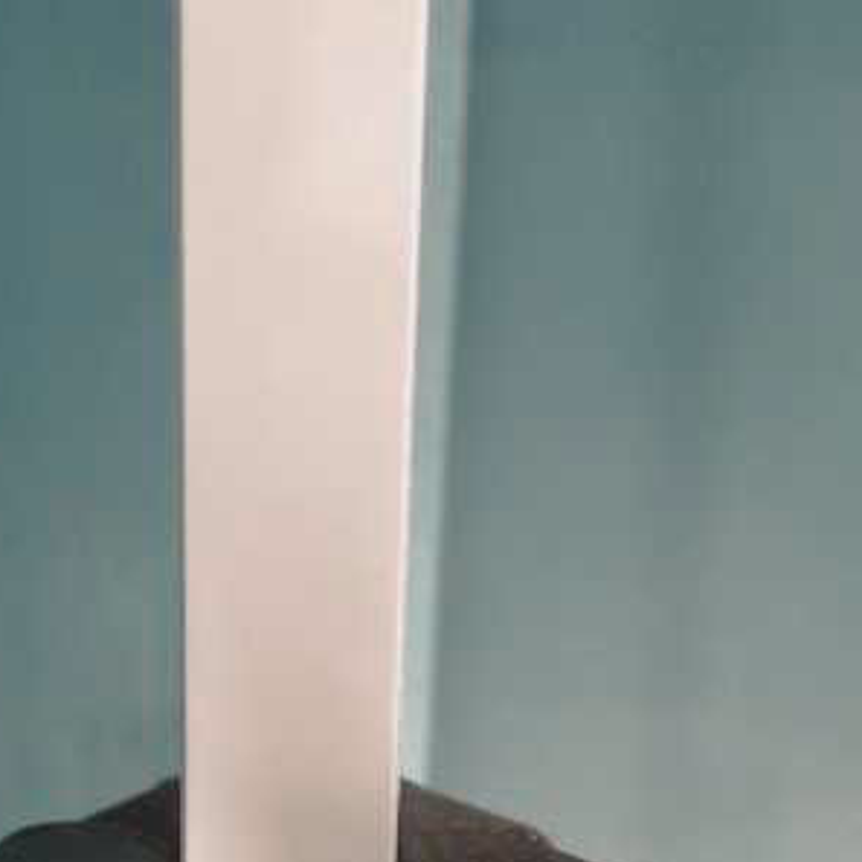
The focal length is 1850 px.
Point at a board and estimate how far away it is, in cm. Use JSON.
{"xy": [303, 436], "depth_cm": 12.0}
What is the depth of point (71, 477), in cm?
47.6
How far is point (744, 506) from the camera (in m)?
0.478
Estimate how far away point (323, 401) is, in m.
0.119
